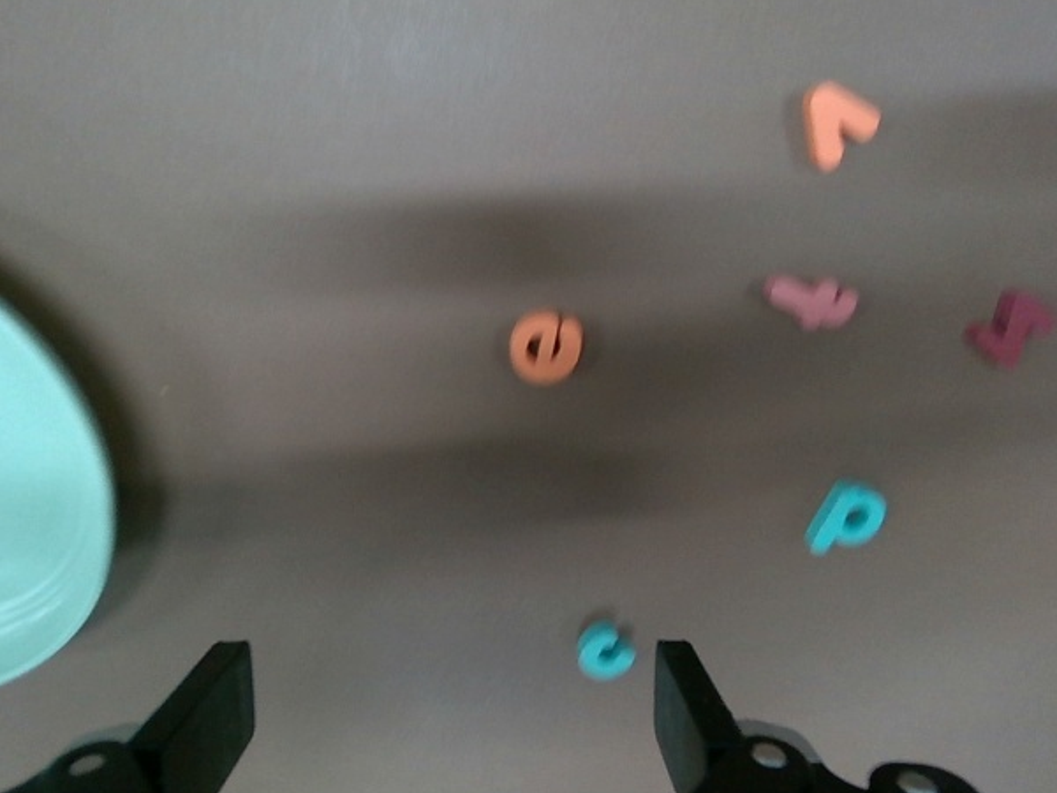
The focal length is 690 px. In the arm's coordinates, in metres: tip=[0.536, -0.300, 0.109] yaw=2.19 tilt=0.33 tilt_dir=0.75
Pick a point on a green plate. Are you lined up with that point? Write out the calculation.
Green plate: pixel (22, 487)
Where the gripper would land: (458, 437)
Error right in the picture: about -0.166 m
Error up in the picture: about -0.009 m
Picture right, in the arm's axes = (cos(yaw), sin(yaw)) = (cos(2.19), sin(2.19)) = (-0.580, 0.814)
Picture up, in the arm's axes = (-sin(yaw), cos(yaw)) = (-0.814, -0.580)
Move = error right * picture right + error up * picture up = -0.166 * (-0.580, 0.814) + (-0.009) * (-0.814, -0.580) = (0.104, -0.130) m
Goal = tip + move = (0.536, -0.300) + (0.104, -0.130) = (0.640, -0.430) m
Length of the move = sqrt(0.104^2 + (-0.130)^2) = 0.166 m
Lined up (within 0.02 m)? 0.166 >= 0.02, so no
